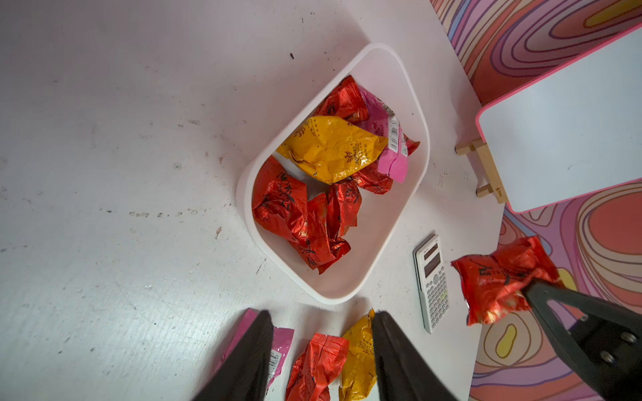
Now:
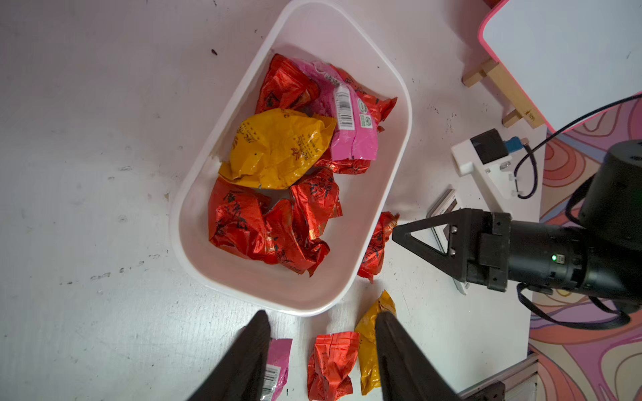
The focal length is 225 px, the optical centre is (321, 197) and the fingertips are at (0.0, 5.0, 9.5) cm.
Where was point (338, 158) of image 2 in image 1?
[380, 171]
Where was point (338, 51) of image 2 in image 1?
[385, 91]
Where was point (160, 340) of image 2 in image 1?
[170, 298]
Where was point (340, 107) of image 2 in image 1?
[391, 131]
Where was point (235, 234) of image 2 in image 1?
[276, 211]
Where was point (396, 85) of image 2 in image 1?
[422, 132]
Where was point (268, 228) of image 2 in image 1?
[307, 213]
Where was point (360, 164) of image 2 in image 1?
[384, 185]
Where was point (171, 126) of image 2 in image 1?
[242, 101]
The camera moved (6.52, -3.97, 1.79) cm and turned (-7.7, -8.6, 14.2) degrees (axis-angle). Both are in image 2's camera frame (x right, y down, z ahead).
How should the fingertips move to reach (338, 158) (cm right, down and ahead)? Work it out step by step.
Same point in image 1: (380, 171)
Lens distortion: small
Corrected for the turn = (380, 171) rotated by (7.7, 8.6, -14.2) degrees = (407, 118)
Shift in x = 407 - 338 = 69 px
Pixels from centre = 407 - 321 = 86 px
Depth = (focal length * move right - pixels from centre * move ahead) / shift = (225 * 6.52 - 86 * 1.79) / 69 = (1467 - 153.94) / 69 = 1313.06 / 69 = 19.0 cm
Right of the camera ~ 1.5 cm
Down from the camera ~ -3.1 cm
Offset = (right, down, depth) - fingertips = (1.5, -3.1, 19.0) - (0.0, 5.0, 9.5) = (1.5, -8.1, 9.5) cm
Between the fingers? no
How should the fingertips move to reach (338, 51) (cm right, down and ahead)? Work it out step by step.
Same point in image 1: (385, 91)
Lens distortion: small
Corrected for the turn = (385, 91) rotated by (7.7, 8.6, -14.2) degrees = (394, 26)
Shift in x = 394 - 338 = 56 px
Pixels from centre = 394 - 321 = 73 px
Depth = (focal length * move right - pixels from centre * move ahead) / shift = (225 * 6.52 - 73 * 1.79) / 56 = (1467 - 130.67) / 56 = 1336.33 / 56 = 23.9 cm
Right of the camera ~ 1.9 cm
Down from the camera ~ -14.6 cm
Offset = (right, down, depth) - fingertips = (1.9, -14.6, 23.9) - (0.0, 5.0, 9.5) = (1.9, -19.6, 14.4) cm
Between the fingers? no
